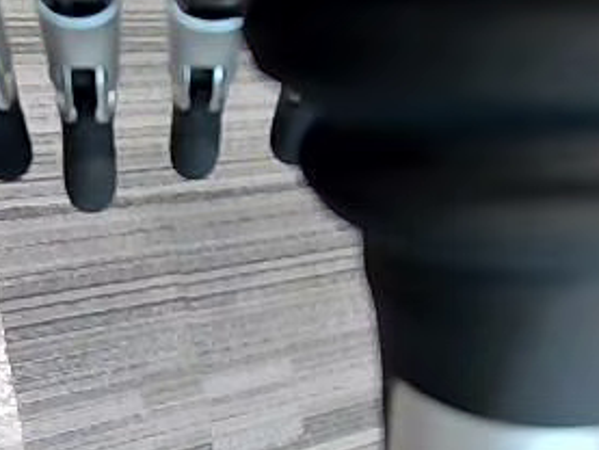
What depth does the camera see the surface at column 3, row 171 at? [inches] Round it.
6 inches
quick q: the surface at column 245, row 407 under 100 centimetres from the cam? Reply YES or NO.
YES
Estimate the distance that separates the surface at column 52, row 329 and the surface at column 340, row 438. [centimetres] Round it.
34 centimetres
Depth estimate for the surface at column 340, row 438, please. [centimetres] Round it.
71 centimetres
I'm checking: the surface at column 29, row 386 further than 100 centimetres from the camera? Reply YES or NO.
NO
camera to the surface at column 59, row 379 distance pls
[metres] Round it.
0.55 metres
